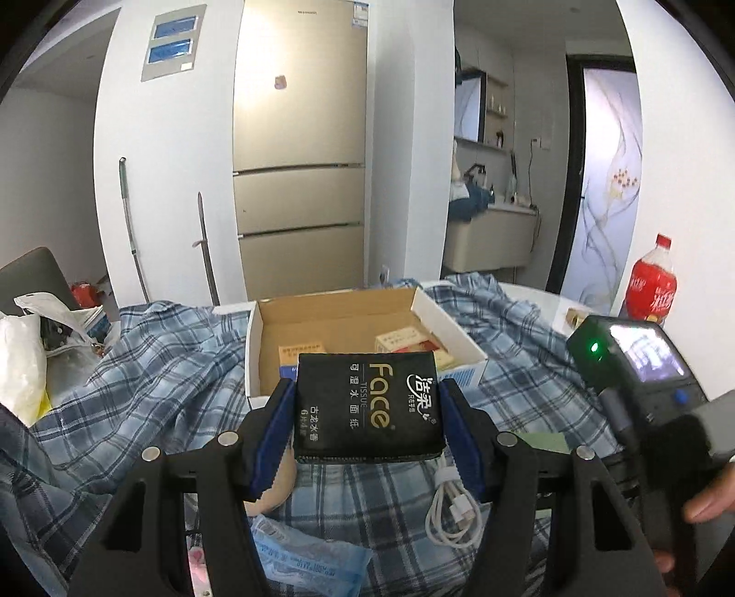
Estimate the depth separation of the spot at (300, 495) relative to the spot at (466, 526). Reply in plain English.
Around 2.7 centimetres, I think.

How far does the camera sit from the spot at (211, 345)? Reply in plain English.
I'd estimate 33.7 centimetres.

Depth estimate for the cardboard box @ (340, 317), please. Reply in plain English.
About 41.3 centimetres.

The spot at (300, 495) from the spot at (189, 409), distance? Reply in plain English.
My estimate is 14.3 centimetres.

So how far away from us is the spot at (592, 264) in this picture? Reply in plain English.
It's roughly 147.2 centimetres from the lens.

